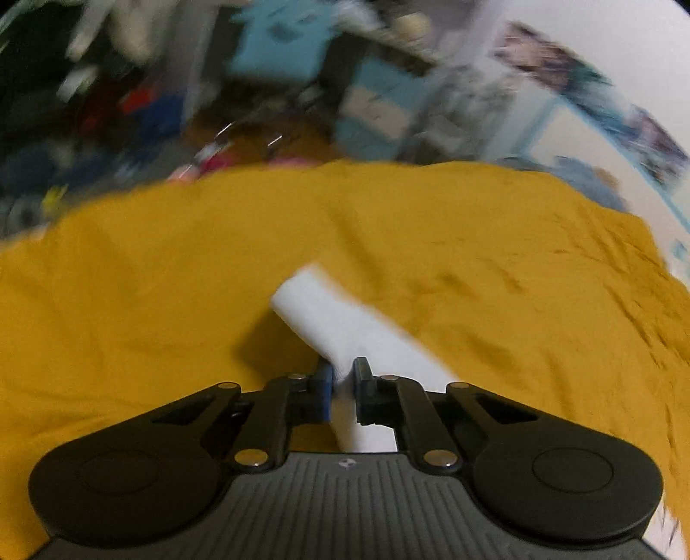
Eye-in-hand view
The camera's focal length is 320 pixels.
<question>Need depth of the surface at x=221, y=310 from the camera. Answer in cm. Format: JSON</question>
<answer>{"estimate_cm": 21.3}</answer>
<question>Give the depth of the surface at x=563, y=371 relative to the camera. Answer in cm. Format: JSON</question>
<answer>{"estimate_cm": 35.7}</answer>
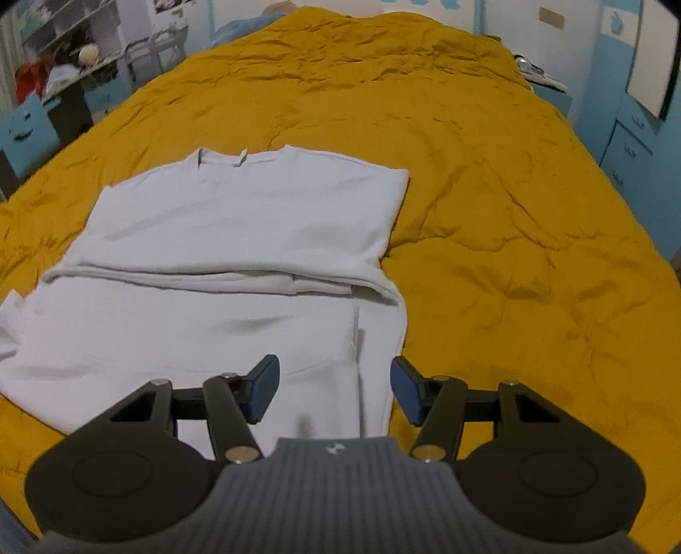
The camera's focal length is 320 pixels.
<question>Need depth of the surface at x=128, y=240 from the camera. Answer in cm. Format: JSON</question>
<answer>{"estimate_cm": 36.6}</answer>
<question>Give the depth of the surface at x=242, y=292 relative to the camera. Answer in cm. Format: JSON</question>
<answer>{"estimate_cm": 29.3}</answer>
